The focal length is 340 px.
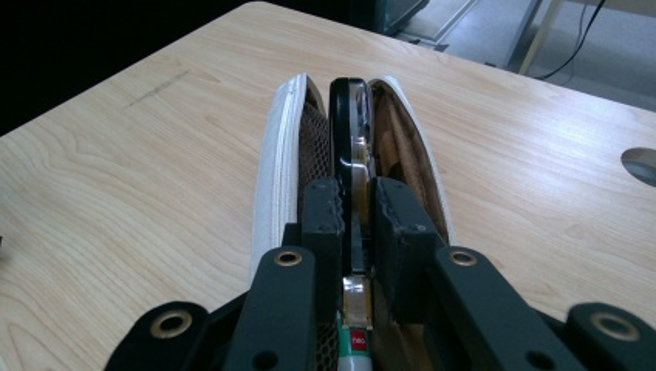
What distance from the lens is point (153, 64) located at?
0.429 metres

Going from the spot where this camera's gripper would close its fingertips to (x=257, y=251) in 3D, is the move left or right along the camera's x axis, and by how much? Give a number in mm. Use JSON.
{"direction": "left", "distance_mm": 35}

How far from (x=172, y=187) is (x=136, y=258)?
0.069 metres

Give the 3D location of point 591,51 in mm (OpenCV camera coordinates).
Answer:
(1189, -600, 1500)

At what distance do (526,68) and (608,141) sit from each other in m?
1.307

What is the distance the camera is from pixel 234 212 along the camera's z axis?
10.88 inches

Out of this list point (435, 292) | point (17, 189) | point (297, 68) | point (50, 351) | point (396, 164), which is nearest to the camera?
point (435, 292)

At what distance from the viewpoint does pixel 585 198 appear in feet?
0.891

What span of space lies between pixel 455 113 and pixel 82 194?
36.1 cm

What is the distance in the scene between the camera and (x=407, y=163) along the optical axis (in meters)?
0.171

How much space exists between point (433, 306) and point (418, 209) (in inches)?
0.95

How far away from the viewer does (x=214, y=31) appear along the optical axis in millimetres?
478

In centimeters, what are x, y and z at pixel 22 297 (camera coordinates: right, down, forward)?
(-21.7, 8.0, 23.8)

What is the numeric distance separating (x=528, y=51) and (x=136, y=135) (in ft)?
5.073

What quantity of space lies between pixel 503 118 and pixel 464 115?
1.49 inches

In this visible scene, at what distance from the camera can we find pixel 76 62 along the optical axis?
25.40 inches

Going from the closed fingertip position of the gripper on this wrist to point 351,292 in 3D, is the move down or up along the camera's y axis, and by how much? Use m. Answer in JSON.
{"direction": "down", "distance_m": 0.023}

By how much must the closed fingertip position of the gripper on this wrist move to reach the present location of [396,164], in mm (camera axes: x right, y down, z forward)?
(28, -18, 68)

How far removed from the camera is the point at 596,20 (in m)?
1.665

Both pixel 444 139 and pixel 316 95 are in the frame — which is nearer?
pixel 316 95

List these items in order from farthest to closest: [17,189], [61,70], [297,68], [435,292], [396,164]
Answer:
1. [61,70]
2. [297,68]
3. [17,189]
4. [396,164]
5. [435,292]

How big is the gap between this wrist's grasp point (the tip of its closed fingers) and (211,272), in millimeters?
171

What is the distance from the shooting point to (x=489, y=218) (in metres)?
0.263

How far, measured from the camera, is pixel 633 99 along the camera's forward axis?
1291mm

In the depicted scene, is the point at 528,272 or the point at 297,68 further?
the point at 297,68

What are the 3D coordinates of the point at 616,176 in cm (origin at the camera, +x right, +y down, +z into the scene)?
(24.6, -0.7, 28.4)

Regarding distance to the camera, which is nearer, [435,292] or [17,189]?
[435,292]
